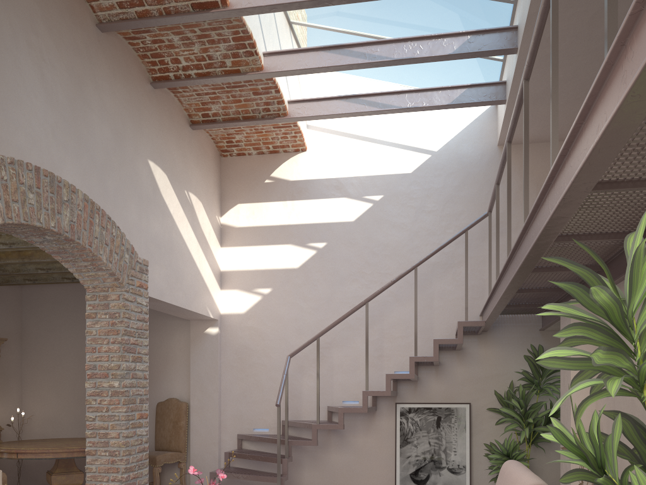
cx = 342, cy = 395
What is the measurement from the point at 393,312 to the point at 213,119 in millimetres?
3031

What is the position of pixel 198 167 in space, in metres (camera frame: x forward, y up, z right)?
(6.76, 2.70, -1.70)

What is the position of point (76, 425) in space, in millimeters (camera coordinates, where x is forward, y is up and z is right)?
(7806, -407, -3627)

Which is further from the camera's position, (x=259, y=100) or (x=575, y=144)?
(x=259, y=100)

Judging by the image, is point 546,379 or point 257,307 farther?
point 257,307

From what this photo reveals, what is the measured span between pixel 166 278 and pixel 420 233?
308cm

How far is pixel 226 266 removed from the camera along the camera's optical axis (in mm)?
7447

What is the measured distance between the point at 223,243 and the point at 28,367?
10.7 ft

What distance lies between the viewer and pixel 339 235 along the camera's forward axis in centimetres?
720

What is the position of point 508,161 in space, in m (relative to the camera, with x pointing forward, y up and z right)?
(4.30, 1.75, 1.25)

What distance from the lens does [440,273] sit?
22.9ft

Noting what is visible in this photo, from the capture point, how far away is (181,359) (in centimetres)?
755

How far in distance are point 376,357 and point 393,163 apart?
2.41 m

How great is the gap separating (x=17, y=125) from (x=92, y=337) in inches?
73.9

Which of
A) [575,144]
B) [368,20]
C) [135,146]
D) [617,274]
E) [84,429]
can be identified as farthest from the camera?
[84,429]

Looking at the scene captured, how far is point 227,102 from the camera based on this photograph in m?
6.23

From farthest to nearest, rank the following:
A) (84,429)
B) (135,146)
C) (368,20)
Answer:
(84,429)
(368,20)
(135,146)

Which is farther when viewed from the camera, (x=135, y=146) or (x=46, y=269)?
(x=46, y=269)

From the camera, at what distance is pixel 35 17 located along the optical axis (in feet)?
13.3

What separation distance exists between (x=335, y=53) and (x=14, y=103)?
9.51 feet

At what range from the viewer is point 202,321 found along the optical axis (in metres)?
7.41

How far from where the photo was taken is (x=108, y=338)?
519 cm

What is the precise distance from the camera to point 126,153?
5212 mm
